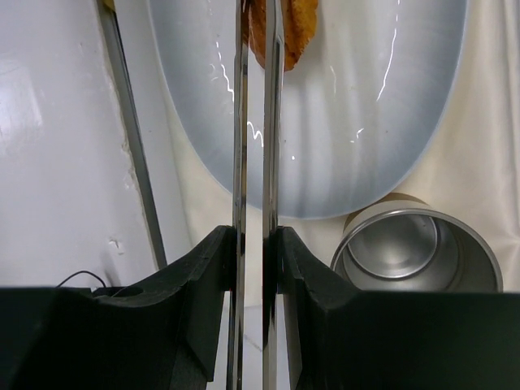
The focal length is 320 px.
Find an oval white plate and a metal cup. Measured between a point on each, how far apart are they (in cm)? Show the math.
Oval white plate: at (367, 89), depth ≈ 20.8 cm
Metal cup: at (401, 245), depth ≈ 22.5 cm
Difference across the image ≈ 10.9 cm
Depth difference = 22.5 − 20.8 = 1.7 cm
Total distance = √(difference across the image² + depth difference²) = √(10.9² + 1.7²) = 11.0 cm
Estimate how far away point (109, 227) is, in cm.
29.8
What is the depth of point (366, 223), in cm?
15.5
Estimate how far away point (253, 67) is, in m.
0.230
